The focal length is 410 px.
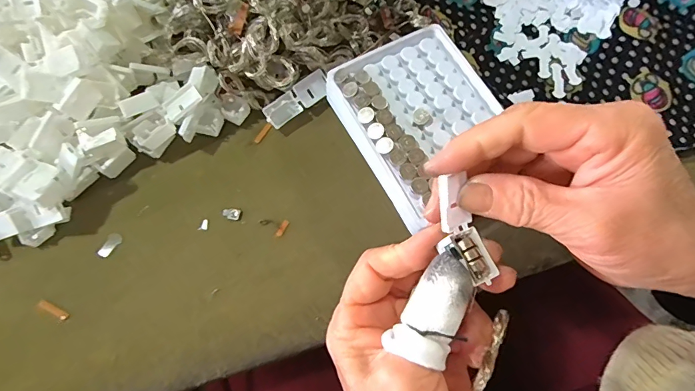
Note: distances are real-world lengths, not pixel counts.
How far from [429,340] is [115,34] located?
0.299m

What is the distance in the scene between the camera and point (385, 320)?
0.681ft

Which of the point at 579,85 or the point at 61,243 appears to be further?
the point at 579,85

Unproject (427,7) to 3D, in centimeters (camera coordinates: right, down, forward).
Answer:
(6.5, -15.4, 33.5)

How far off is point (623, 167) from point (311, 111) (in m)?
0.217

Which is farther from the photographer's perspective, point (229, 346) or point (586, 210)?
point (229, 346)

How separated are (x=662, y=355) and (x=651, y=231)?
0.243 metres

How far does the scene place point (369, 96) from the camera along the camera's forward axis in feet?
0.927

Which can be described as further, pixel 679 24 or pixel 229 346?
pixel 679 24

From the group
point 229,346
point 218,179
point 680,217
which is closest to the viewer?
point 680,217

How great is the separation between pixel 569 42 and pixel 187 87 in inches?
11.80

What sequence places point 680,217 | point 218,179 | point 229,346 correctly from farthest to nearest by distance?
point 218,179 > point 229,346 > point 680,217

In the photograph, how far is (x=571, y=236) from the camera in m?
0.170

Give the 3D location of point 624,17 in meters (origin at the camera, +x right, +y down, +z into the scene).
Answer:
(0.225, -0.144, 0.333)

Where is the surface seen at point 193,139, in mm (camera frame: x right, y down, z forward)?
(-116, -42, 307)

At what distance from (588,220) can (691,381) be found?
263 millimetres

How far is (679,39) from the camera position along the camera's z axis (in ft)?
1.067

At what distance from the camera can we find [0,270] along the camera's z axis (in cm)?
28.0

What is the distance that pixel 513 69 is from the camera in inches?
12.84

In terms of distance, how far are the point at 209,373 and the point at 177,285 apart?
0.061m

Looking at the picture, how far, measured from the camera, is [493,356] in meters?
0.190

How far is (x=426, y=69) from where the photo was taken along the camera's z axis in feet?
0.970

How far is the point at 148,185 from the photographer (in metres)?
0.299
